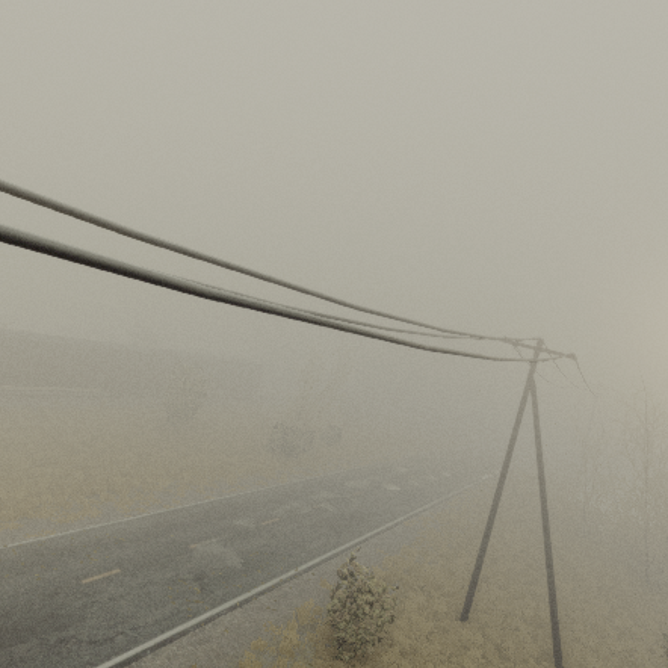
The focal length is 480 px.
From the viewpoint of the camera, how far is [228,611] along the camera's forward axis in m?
17.7

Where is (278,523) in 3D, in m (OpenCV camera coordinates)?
(-3.07, 10.00, 26.03)

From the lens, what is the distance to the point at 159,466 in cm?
3034

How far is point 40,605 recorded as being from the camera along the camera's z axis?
14.9 m

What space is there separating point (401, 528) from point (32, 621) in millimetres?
21484

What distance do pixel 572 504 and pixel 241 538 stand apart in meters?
32.1

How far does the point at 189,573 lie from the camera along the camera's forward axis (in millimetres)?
19021

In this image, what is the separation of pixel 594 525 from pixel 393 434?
2939 centimetres

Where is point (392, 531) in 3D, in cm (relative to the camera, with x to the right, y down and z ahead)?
(325, 1172, 3003)

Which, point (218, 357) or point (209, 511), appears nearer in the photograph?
point (209, 511)

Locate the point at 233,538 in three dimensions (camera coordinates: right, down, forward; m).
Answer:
(-4.83, 9.56, 22.91)

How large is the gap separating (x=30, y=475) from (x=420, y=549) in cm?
2140

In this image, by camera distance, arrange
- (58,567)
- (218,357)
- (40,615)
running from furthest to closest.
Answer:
1. (218,357)
2. (58,567)
3. (40,615)

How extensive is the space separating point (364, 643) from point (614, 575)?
24053 millimetres

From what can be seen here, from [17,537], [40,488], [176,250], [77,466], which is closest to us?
[176,250]

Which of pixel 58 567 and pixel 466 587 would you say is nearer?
pixel 58 567

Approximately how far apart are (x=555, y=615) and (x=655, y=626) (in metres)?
10.1

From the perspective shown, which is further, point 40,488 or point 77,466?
point 77,466

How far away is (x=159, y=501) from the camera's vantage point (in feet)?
82.8

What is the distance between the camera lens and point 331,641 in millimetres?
17497
